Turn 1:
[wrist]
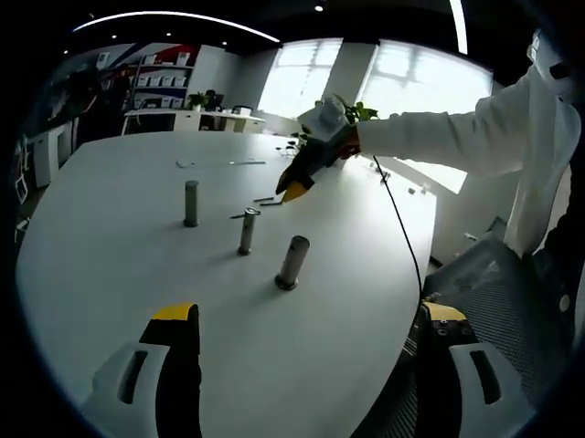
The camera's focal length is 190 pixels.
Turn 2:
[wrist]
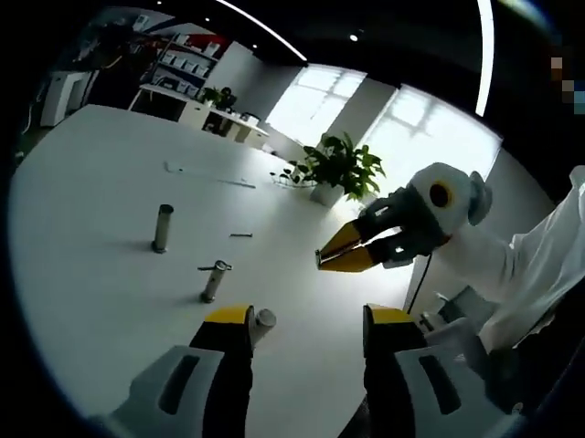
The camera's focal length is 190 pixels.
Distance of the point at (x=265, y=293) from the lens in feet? about 0.9 feet
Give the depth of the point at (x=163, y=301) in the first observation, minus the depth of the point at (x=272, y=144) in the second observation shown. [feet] -11.5 feet
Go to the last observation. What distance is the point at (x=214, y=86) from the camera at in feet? about 11.9 feet
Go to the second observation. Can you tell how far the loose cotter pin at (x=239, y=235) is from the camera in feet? about 1.1 feet
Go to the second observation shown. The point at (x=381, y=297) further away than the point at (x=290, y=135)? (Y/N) N
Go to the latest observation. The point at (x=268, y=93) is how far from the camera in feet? about 12.8 feet
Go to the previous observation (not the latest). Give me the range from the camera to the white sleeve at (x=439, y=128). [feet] about 0.8 feet
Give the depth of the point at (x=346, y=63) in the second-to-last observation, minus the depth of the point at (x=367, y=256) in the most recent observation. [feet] 6.5 feet
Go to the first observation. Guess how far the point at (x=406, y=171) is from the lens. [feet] about 7.0 feet
